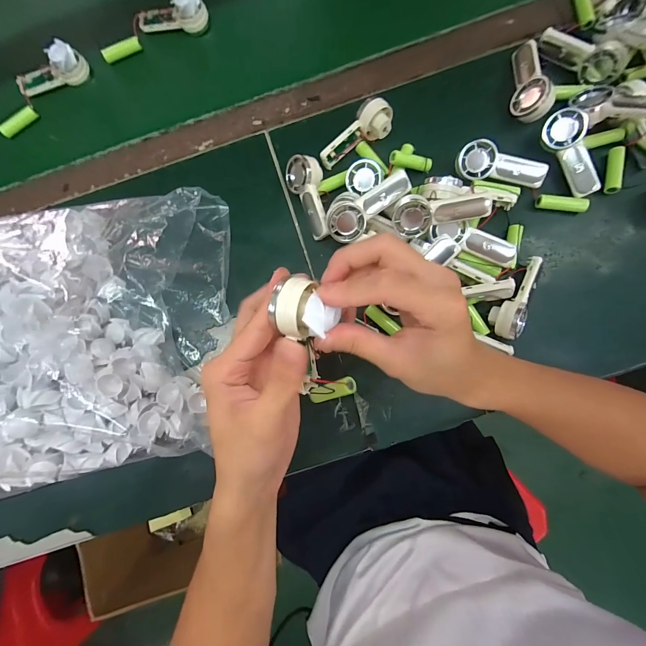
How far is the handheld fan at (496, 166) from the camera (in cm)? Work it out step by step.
Edge pixels: (459, 152), (542, 185)
Actual size ≈ 9.7 cm
Size in the image = sqrt((542 - 459)^2 + (185 - 152)^2) = 89 px
Focal length ≈ 320 px
Depth = focal length * actual size / size in the image = 320 * 9.7 / 89 = 34.9 cm
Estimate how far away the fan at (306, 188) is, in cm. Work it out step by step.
Edge pixels: (305, 154), (314, 239)
Actual size ≈ 9.6 cm
Size in the image = sqrt((314 - 305)^2 + (239 - 154)^2) = 85 px
Depth = focal length * actual size / size in the image = 320 * 9.6 / 85 = 36.1 cm
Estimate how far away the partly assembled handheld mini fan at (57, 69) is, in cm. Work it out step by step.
Edge pixels: (76, 49), (26, 99)
Actual size ≈ 9.1 cm
Size in the image = sqrt((76 - 26)^2 + (99 - 49)^2) = 71 px
Depth = focal length * actual size / size in the image = 320 * 9.1 / 71 = 41.0 cm
